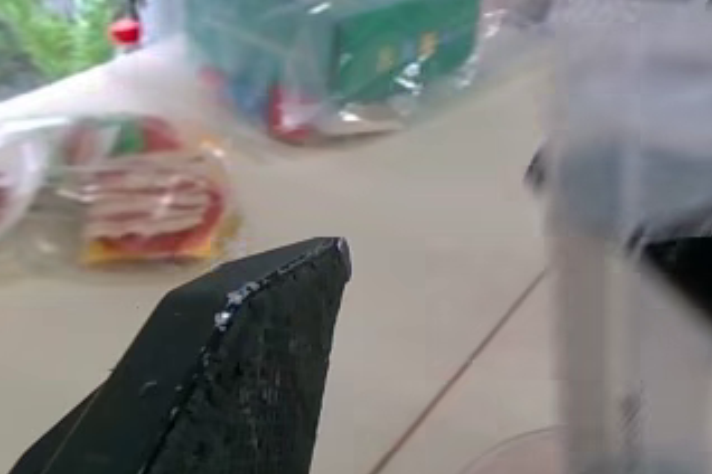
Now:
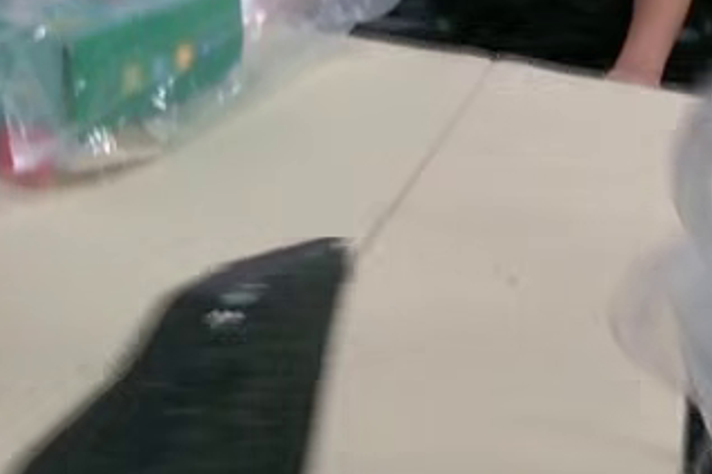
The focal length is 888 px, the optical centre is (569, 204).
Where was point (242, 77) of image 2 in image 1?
[475, 67]
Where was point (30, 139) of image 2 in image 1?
[300, 102]
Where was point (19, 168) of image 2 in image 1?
[285, 127]
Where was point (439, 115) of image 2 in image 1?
hidden
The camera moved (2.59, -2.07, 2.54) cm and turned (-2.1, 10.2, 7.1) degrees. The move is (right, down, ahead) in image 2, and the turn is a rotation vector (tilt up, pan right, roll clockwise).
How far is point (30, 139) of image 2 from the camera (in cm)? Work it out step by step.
Same point in image 1: (300, 102)
Lens distortion: too large to triangulate
Depth ≈ 46.8 cm
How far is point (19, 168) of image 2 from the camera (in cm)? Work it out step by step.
Same point in image 1: (285, 127)
Lens distortion: too large to triangulate
Depth ≈ 47.6 cm
